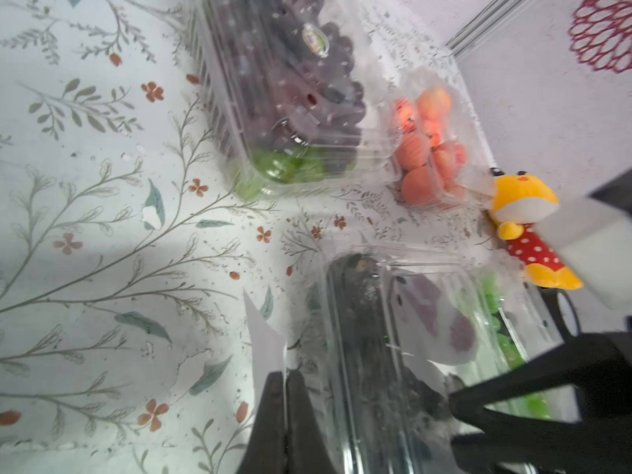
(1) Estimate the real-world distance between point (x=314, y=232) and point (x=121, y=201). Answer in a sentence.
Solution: I get 15.1cm.
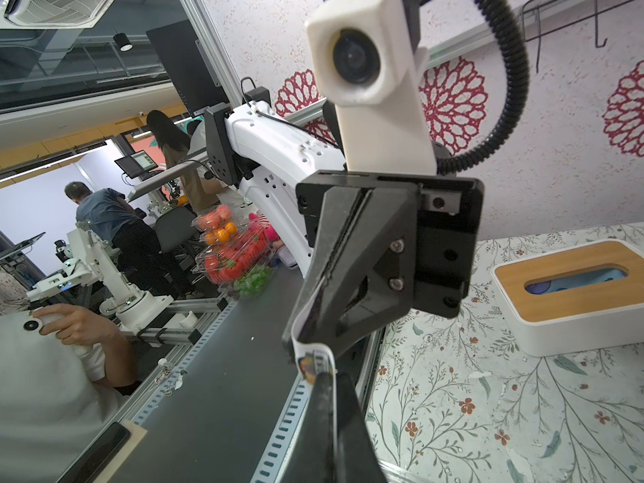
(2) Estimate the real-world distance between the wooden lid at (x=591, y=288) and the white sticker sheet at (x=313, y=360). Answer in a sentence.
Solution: I get 43.3cm.
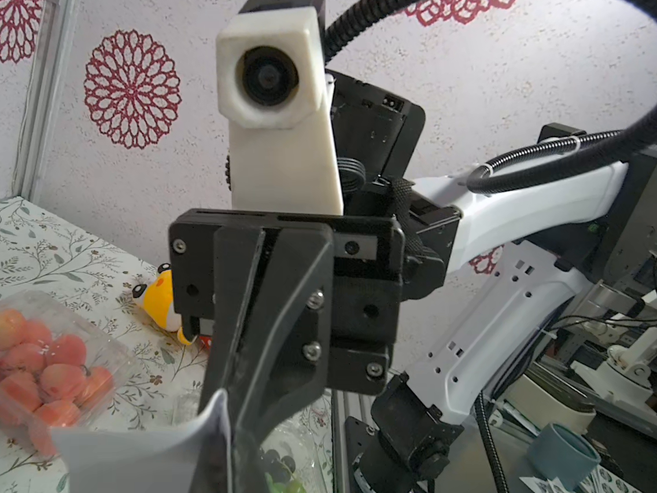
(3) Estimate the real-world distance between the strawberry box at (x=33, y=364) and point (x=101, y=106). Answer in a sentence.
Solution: I get 52.8cm.
